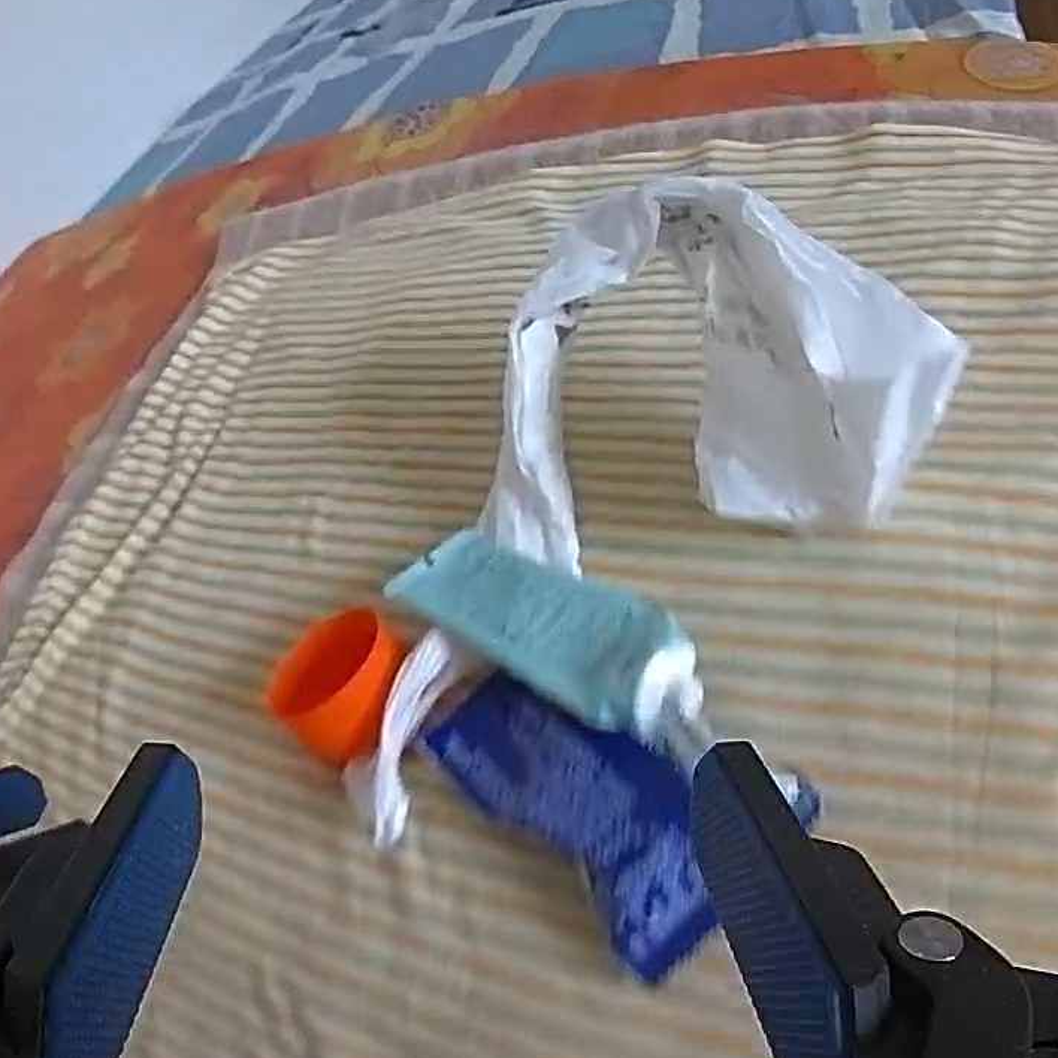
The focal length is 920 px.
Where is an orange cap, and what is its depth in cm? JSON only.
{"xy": [328, 688], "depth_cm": 28.4}
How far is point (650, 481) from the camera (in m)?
0.301
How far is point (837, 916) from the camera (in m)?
0.077
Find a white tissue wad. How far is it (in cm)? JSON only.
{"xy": [825, 392], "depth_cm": 21.8}
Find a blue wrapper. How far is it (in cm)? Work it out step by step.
Pixel: (601, 795)
Edges: (551, 846), (654, 750)
Size in pixels = sqrt((654 - 551)^2 + (846 - 750)^2) = 141 px
Actual size ≈ 3.5 cm
Depth = focal length * actual size / size in pixels = 920 * 3.5 / 141 = 22.8 cm
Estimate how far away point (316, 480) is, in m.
0.379
